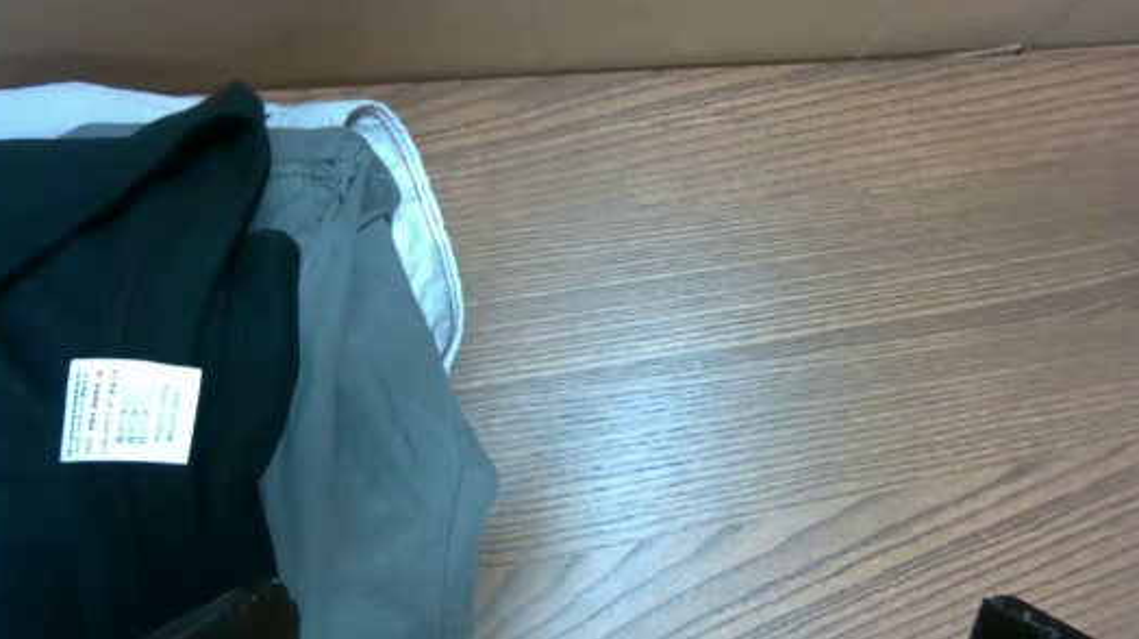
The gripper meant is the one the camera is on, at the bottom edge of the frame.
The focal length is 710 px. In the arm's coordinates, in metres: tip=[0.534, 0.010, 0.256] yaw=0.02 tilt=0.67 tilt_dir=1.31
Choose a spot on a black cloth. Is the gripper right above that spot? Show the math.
Black cloth: pixel (105, 264)
Spot straight below the gripper: (520, 535)
Offset right in the image ≈ -0.127 m
Offset up in the image ≈ 0.081 m
Image right, in the arm's axes = (cos(yaw), sin(yaw)) = (cos(0.02), sin(0.02)) = (1.000, 0.020)
Image up, in the arm's axes = (-sin(yaw), cos(yaw)) = (-0.020, 1.000)
Move = offset right × image right + offset up × image up = -0.127 × (1.000, 0.020) + 0.081 × (-0.020, 1.000) = (-0.129, 0.078) m
Target = tip + move = (0.534, 0.010) + (-0.129, 0.078) = (0.405, 0.088) m
Length of the move = √((-0.129)² + 0.078²) = 0.151 m
Lined up (within 0.02 m)? 0.151 ≥ 0.02, so no
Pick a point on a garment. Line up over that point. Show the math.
Garment: pixel (33, 111)
Spot straight below the gripper: (520, 535)
Offset right in the image ≈ -0.200 m
Offset up in the image ≈ 0.164 m
Image right, in the arm's axes = (cos(yaw), sin(yaw)) = (cos(0.02), sin(0.02)) = (1.000, 0.020)
Image up, in the arm's axes = (-sin(yaw), cos(yaw)) = (-0.020, 1.000)
Move = offset right × image right + offset up × image up = -0.200 × (1.000, 0.020) + 0.164 × (-0.020, 1.000) = (-0.203, 0.160) m
Target = tip + move = (0.534, 0.010) + (-0.203, 0.160) = (0.331, 0.170) m
Length of the move = √((-0.203)² + 0.160²) = 0.258 m
Lined up before the move (within 0.02 m)? 0.258 ≥ 0.02, so no
